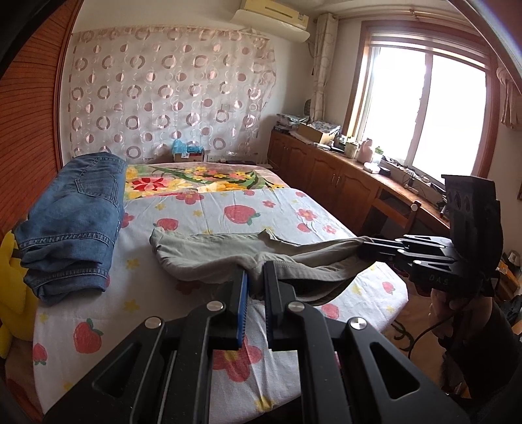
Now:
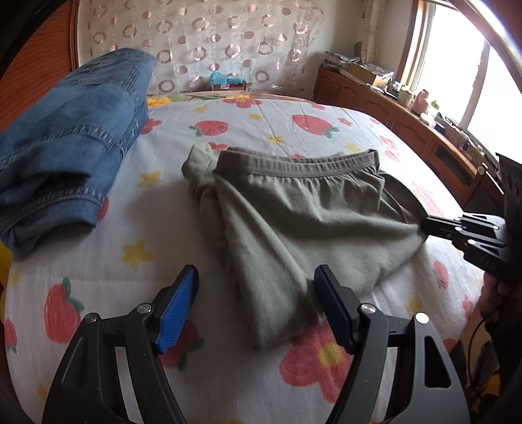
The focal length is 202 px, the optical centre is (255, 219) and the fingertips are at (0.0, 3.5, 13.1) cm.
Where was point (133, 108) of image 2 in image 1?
[118, 216]
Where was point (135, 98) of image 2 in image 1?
[118, 208]
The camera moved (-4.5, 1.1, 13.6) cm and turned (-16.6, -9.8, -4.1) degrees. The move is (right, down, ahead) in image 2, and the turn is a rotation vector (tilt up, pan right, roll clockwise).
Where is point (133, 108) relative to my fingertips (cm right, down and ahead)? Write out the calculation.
Same point in image 1: (118, 216)
Lens distortion: too large to triangulate
Depth ≈ 15.4 cm
Right of the camera ≈ -12.4 cm
Down from the camera ≈ -11.2 cm
From the fingertips = (right, down, depth) − fingertips = (-12.4, -11.2, 15.4) − (0.0, 3.5, 13.1) = (-12.4, -14.7, 2.3) cm
If I closed now, would that point be between the fingertips? no
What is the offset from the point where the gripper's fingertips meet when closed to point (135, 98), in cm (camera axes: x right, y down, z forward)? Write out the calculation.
Same point in image 1: (118, 208)
Lens distortion: too large to triangulate
Depth ≈ 15.4 cm
Right of the camera ≈ -12.4 cm
Down from the camera ≈ -12.6 cm
From the fingertips = (right, down, depth) − fingertips = (-12.4, -12.6, 15.4) − (0.0, 3.5, 13.1) = (-12.4, -16.1, 2.3) cm
If I closed now, would that point be between the fingertips? no
